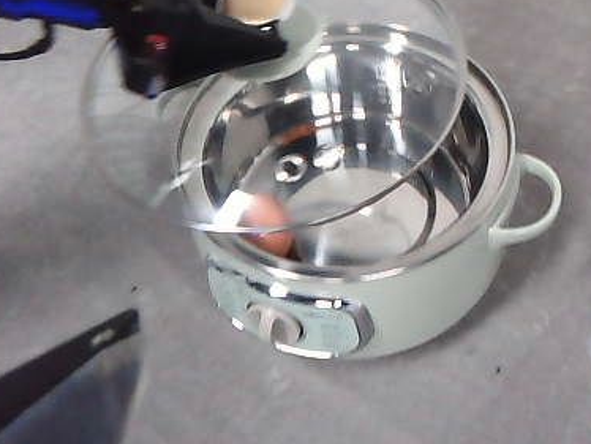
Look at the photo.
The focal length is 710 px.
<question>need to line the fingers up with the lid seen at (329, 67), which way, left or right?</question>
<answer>Left, judging by the image.</answer>
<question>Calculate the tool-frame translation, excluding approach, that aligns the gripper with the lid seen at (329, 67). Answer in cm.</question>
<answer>The alignment correction needed for the lid seen at (329, 67) in the tool frame is 3 cm to the left and 4 cm down.</answer>
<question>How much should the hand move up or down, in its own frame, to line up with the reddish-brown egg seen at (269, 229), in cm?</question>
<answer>Move 12 cm down.</answer>
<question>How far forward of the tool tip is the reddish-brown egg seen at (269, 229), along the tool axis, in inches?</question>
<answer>The reddish-brown egg seen at (269, 229): 13 in.</answer>
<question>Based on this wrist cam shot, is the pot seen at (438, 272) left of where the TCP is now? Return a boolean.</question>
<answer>false</answer>
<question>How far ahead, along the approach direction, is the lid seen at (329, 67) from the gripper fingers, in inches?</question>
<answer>Estimated 17 in.</answer>
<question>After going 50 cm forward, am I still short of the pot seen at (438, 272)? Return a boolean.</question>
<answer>false</answer>
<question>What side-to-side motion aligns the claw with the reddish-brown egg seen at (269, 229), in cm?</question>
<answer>From here, 7 cm to the left.</answer>
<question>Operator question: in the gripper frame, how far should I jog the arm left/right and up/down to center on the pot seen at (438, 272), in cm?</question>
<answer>Shift 4 cm to the right and 14 cm down.</answer>
